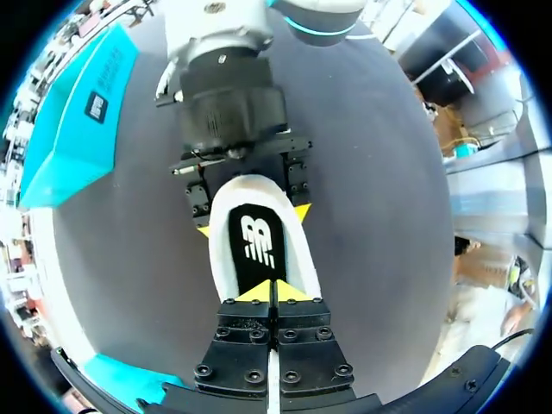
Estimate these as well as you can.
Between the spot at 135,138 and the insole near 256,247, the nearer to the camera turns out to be the insole near 256,247.
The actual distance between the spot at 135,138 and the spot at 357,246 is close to 39.4 centimeters.
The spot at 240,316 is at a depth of 7.5 centimeters.
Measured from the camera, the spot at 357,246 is 24.0 centimeters away.
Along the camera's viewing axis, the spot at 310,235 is 23.6 centimeters out.
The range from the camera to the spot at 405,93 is 26.2 centimeters.
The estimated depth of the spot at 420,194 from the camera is 25.2 centimeters.
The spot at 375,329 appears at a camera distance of 23.8 centimeters.
